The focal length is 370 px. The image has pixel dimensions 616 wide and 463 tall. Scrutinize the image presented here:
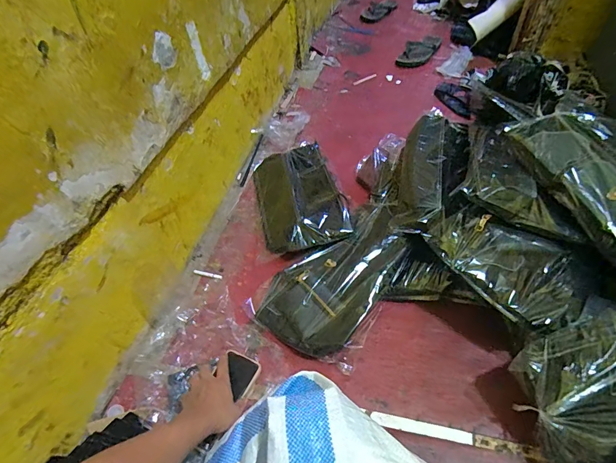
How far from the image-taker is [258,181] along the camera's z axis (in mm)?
1058

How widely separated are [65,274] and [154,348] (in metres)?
0.26

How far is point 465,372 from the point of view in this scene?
676 millimetres

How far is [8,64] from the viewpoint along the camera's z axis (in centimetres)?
42.3

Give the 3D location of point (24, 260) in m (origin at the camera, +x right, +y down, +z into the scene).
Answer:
(-0.369, 0.037, 0.477)

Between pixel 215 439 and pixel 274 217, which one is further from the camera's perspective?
pixel 274 217

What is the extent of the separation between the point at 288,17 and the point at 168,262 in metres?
1.03

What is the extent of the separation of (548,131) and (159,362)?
87.5cm

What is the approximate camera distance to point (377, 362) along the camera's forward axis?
696 mm

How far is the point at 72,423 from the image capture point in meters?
0.61

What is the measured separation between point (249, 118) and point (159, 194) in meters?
0.51

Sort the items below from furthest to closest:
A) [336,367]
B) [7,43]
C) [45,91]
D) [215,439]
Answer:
[336,367]
[215,439]
[45,91]
[7,43]

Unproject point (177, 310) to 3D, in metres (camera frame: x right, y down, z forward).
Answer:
(-0.258, 0.155, 0.721)

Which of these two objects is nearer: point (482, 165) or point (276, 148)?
point (482, 165)

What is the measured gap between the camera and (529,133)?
2.266ft

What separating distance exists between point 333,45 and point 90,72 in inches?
54.05

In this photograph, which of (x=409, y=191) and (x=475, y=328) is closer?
(x=475, y=328)

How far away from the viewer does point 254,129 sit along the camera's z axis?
3.683ft

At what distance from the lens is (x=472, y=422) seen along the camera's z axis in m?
0.62

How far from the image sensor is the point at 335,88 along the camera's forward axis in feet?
4.77

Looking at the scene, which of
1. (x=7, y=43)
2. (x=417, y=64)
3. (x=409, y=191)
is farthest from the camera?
(x=417, y=64)

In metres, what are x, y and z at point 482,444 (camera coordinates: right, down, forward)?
(0.286, 0.350, 0.600)

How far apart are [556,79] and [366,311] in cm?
105.7
